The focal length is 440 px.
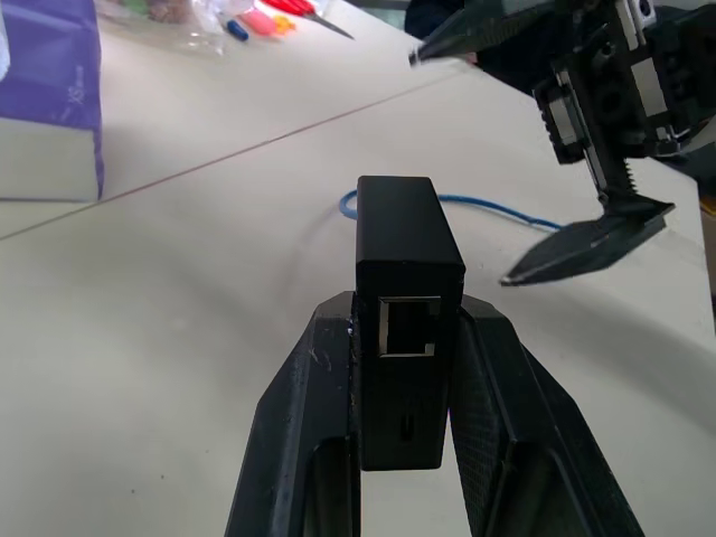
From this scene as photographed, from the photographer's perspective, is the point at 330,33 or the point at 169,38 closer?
the point at 169,38

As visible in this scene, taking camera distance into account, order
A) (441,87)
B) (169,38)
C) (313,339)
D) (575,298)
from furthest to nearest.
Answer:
(441,87) > (169,38) > (575,298) > (313,339)

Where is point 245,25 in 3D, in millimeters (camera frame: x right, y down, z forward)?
(-123, -276, 484)

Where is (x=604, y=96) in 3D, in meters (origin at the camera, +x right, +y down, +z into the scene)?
(0.097, -0.069, 0.170)

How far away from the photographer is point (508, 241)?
0.338 meters

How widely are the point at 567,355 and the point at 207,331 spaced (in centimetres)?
20.5

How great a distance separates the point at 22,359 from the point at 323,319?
0.511 feet

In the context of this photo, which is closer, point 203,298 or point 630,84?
point 630,84

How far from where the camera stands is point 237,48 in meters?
0.439

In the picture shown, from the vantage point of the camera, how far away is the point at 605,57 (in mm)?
165

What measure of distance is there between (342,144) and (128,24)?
221mm

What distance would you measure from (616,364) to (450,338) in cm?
24.1

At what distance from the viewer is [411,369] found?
3.39 inches

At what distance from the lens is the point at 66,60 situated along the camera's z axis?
211mm

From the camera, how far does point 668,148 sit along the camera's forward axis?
162mm

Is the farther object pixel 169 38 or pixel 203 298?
pixel 169 38

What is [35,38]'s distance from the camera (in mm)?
206

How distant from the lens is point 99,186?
23.0 centimetres

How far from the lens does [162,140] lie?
29.5cm

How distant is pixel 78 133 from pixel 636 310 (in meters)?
0.367

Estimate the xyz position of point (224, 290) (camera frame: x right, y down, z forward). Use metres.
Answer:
(-0.067, 0.009, 0.223)

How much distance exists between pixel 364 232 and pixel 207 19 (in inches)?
18.01

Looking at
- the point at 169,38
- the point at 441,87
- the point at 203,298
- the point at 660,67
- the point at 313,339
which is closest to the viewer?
the point at 313,339
